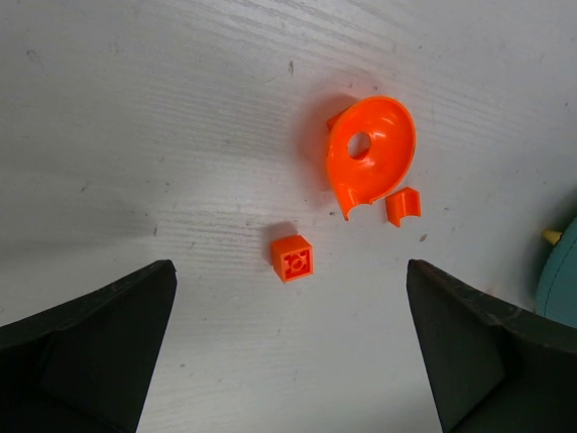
how far away is the point at (560, 114) from the camera in this shot
Answer:
Roughly 24.3 centimetres
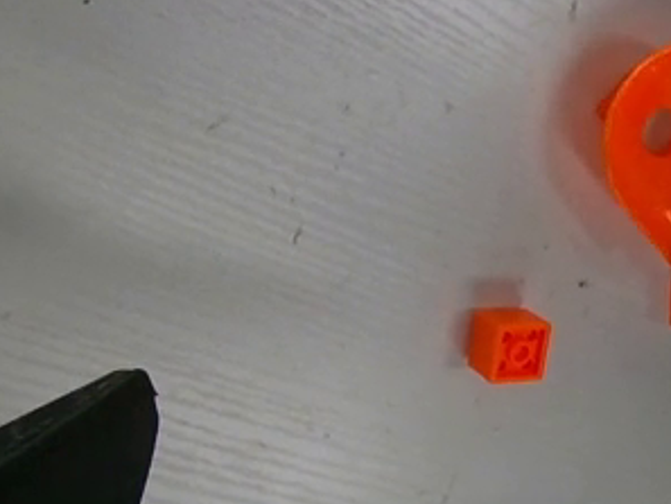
how far away is the point at (114, 152) from the camera in this shot
Answer:
Roughly 18.8 centimetres
